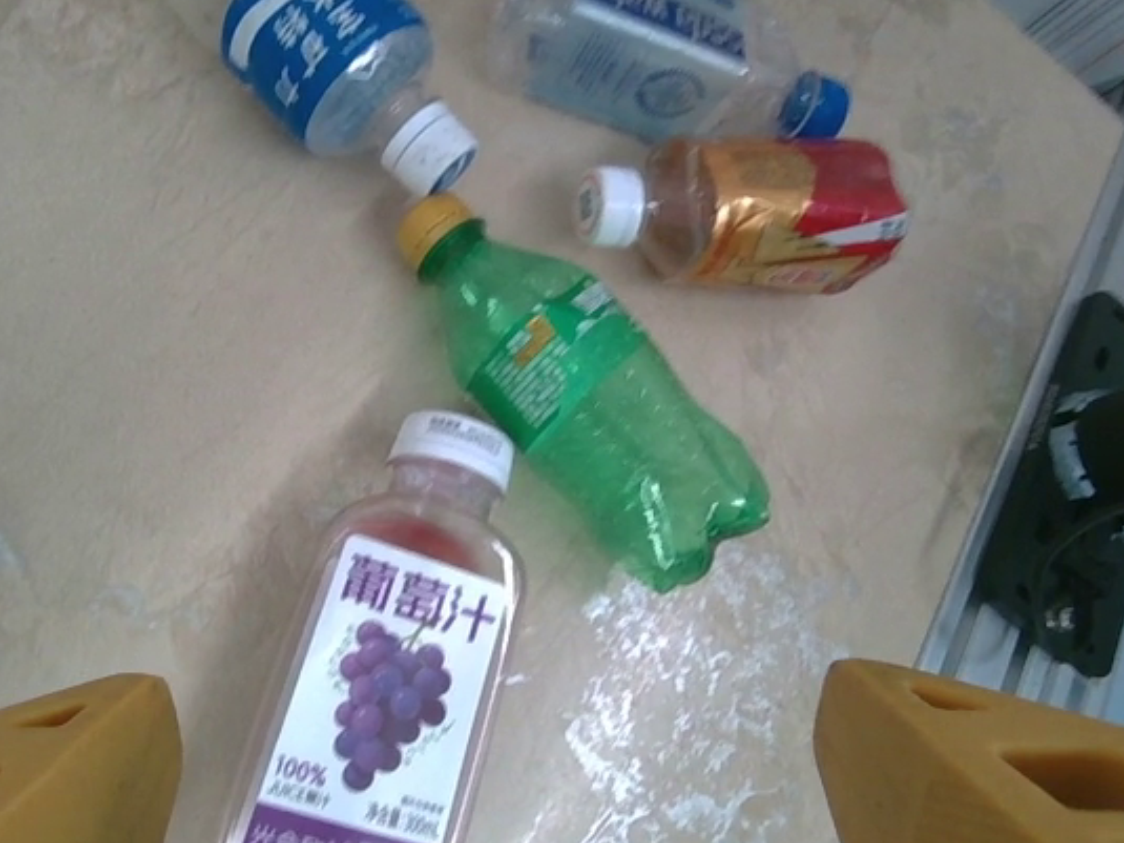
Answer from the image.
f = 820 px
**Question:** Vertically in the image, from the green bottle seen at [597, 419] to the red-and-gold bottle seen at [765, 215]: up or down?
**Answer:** Up.

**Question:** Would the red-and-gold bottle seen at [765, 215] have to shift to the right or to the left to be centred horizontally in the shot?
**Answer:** Left.

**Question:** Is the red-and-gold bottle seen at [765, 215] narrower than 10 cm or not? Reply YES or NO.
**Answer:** YES.

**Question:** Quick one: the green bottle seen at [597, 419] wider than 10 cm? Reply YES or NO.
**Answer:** NO.

